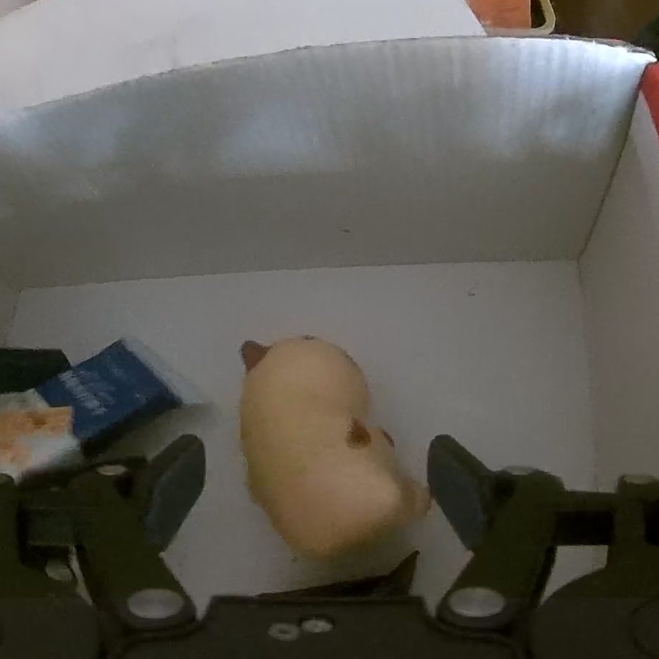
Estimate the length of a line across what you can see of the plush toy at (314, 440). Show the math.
Physical size ~ 4.2 cm
Edges: (248, 476), (368, 411)
Size in pixels = sqrt((368 - 248)**2 + (476 - 411)**2) = 136 px
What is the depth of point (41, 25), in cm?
38.3
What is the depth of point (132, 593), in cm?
5.7
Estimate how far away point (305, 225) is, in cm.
19.7
